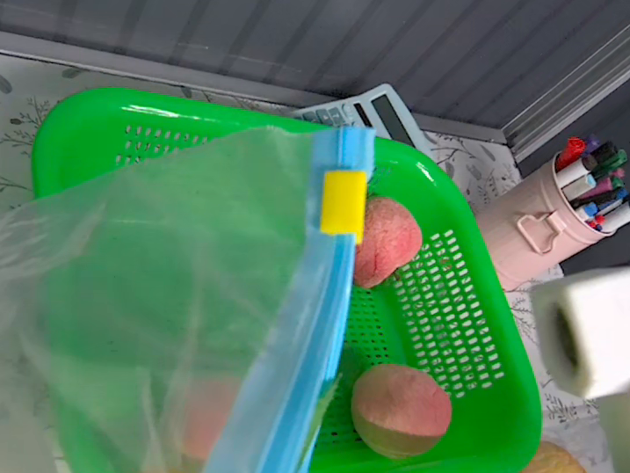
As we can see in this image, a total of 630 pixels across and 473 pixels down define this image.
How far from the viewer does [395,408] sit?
43.7 centimetres

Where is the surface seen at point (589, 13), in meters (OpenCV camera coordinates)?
(0.295, -0.225, 0.758)

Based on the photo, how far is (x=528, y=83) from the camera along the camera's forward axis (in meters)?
0.840

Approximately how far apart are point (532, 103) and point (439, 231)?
407 millimetres

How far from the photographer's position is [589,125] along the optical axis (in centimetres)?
86.8

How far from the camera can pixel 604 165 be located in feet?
2.101

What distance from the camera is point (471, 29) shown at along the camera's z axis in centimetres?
70.8

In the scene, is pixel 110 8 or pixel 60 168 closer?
pixel 60 168

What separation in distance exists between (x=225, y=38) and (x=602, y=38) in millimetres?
481

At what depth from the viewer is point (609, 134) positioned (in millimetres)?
846

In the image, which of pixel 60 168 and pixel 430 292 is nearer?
pixel 60 168

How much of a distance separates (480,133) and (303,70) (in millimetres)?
327

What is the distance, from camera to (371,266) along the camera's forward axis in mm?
507

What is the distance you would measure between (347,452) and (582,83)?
0.600 m

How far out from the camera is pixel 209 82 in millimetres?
593

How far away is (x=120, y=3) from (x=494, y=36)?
16.63 inches

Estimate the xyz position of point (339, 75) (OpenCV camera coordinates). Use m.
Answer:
(0.019, -0.160, 0.689)

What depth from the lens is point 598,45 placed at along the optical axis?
821 millimetres

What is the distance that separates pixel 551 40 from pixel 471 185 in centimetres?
17.6

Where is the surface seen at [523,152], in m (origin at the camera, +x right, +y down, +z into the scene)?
(0.275, -0.099, 0.893)
